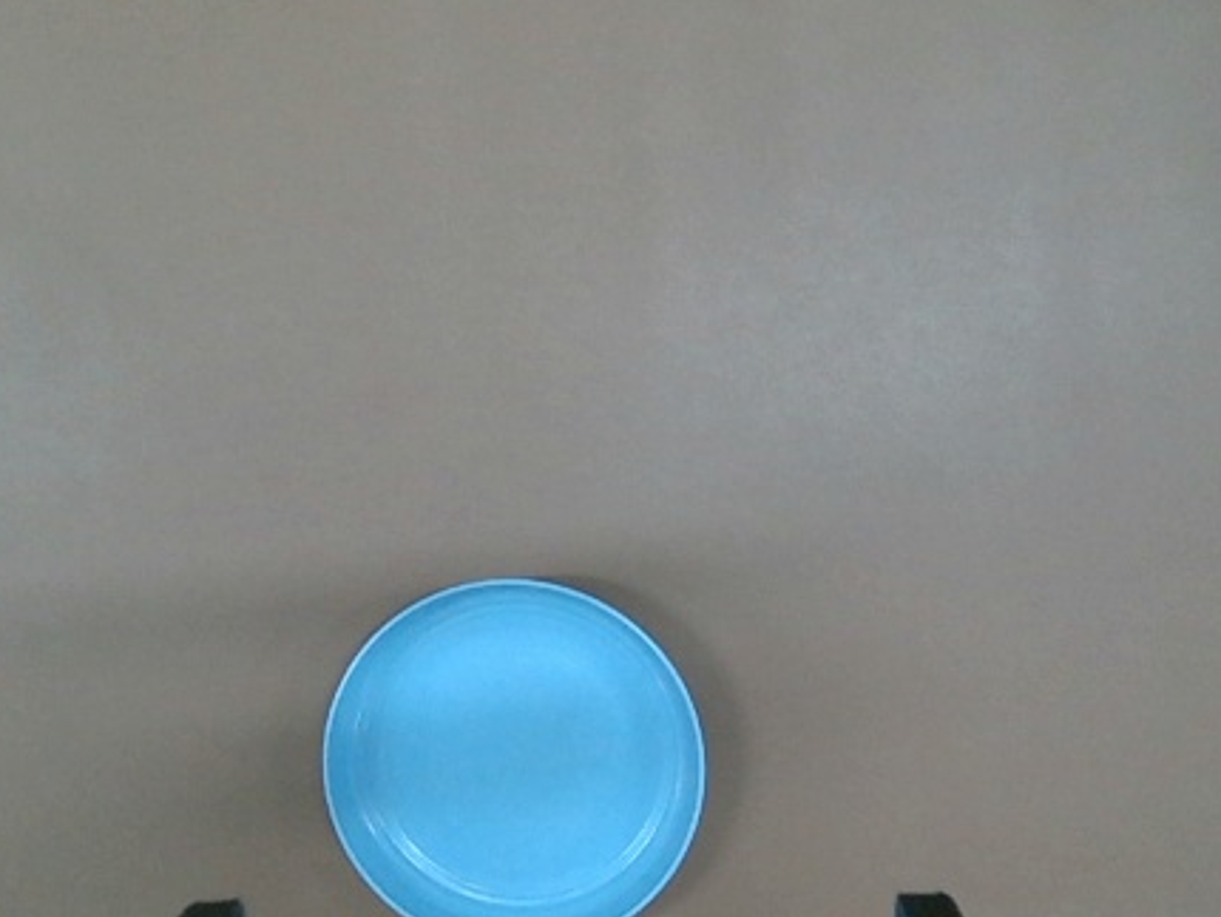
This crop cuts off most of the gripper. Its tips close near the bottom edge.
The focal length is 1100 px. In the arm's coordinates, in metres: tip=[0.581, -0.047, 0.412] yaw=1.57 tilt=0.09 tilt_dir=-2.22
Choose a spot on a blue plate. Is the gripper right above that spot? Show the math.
Blue plate: pixel (512, 728)
Going straight down, the gripper lands at: (679, 579)
Offset right in the image ~ -0.089 m
Offset up in the image ~ -0.078 m
Image right, in the arm's axes = (cos(yaw), sin(yaw)) = (cos(1.57), sin(1.57)) = (0.001, 1.000)
Image up, in the arm's axes = (-sin(yaw), cos(yaw)) = (-1.000, 0.001)
Move = offset right * image right + offset up * image up = -0.089 * (0.001, 1.000) + (-0.078) * (-1.000, 0.001) = (0.078, -0.089) m
Goal = tip + move = (0.581, -0.047) + (0.078, -0.089) = (0.659, -0.136) m
Length of the move = sqrt(0.078**2 + (-0.089)**2) = 0.118 m
Lined up (within 0.02 m)? 0.118 >= 0.02, so no
